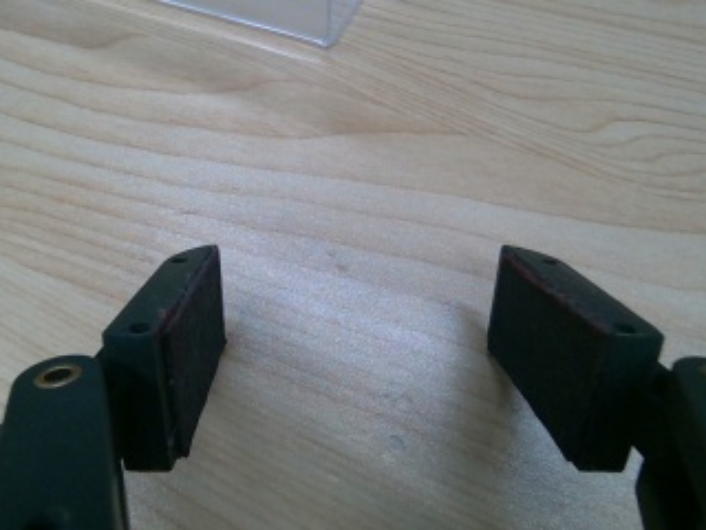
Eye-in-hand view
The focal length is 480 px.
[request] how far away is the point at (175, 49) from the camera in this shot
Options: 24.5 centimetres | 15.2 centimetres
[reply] 15.2 centimetres
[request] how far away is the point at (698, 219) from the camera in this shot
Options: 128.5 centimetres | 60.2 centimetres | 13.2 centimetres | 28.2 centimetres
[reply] 13.2 centimetres
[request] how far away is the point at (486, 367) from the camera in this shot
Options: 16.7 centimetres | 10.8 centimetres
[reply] 10.8 centimetres
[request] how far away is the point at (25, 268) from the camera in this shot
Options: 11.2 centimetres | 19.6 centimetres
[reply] 11.2 centimetres
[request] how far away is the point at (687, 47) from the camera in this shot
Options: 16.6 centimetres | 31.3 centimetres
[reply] 16.6 centimetres
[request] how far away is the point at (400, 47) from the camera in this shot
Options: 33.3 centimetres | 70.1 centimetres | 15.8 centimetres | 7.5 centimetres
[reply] 15.8 centimetres
